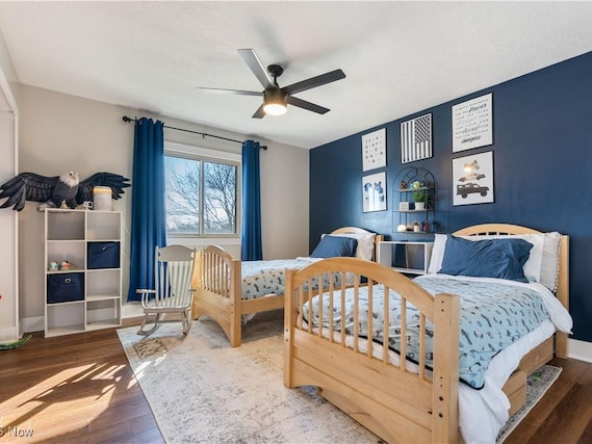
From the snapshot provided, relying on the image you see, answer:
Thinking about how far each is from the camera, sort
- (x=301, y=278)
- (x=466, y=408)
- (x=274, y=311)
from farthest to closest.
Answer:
1. (x=274, y=311)
2. (x=301, y=278)
3. (x=466, y=408)

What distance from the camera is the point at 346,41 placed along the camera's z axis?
2445 millimetres

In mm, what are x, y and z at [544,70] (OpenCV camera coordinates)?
(2273, -1386, 2759)

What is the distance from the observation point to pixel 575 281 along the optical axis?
2554mm

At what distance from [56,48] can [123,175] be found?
1505 mm

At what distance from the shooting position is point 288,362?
2.02 m

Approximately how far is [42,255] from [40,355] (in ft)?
3.93

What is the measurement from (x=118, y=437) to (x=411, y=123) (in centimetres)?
404

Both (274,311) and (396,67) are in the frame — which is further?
(274,311)

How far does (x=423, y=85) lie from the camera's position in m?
3.16

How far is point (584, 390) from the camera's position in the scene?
1995 millimetres

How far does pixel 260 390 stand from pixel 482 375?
1.32 metres

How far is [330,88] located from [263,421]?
299cm

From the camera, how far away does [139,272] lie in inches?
150

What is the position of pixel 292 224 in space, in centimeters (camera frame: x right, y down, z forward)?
(-5, 4, 542)

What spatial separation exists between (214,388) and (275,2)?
2572 millimetres

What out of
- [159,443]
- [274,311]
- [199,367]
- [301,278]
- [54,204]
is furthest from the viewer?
[274,311]

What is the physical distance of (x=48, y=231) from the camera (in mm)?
3430

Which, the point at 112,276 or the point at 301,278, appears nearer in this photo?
the point at 301,278

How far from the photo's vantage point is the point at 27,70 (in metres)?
3.09

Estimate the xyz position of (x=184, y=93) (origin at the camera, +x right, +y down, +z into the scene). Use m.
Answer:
(-1.22, -1.42, 3.48)

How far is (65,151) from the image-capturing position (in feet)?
11.7

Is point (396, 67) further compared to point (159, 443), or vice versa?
point (396, 67)
